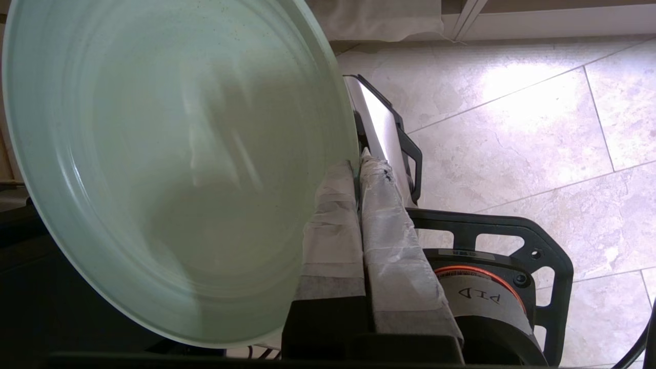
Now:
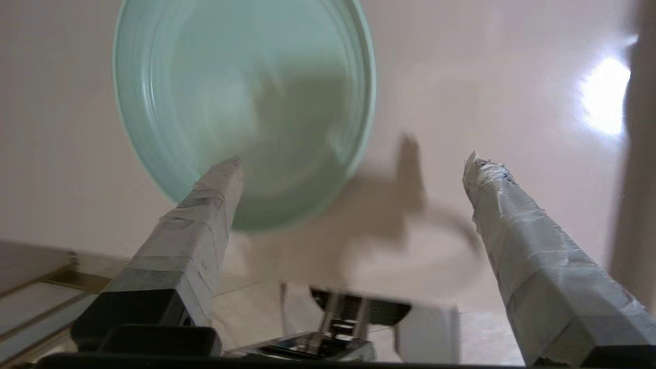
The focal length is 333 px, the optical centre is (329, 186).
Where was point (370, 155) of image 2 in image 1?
out of view
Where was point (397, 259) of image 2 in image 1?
out of view
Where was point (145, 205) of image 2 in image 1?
out of view
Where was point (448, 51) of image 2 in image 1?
out of view
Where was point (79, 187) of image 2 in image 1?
out of view
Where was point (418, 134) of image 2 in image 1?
out of view
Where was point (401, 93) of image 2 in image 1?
out of view
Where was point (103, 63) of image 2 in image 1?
out of view
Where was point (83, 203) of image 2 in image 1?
out of view
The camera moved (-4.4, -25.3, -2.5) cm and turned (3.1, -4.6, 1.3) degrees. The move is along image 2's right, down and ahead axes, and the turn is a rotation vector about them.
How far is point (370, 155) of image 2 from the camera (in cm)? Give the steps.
Same point in image 1: out of view, so can't triangulate
Depth by eye ~ 19.2 cm
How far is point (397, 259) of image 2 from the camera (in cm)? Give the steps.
Same point in image 1: out of view, so can't triangulate
Depth by eye ~ 20.5 cm
